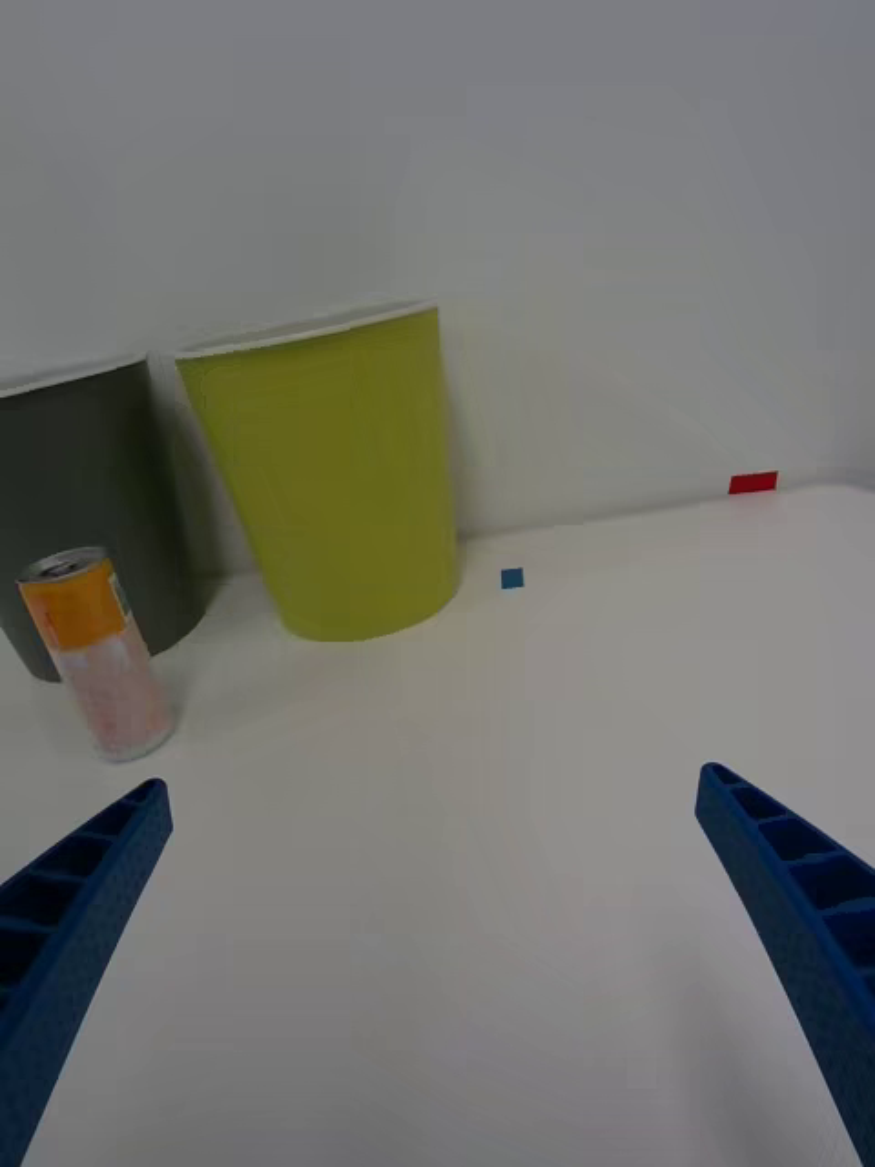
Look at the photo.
Operator: length the can at x=81, y=609 please
A) 230 mm
B) 48 mm
C) 136 mm
D) 81 mm
Robot: C) 136 mm
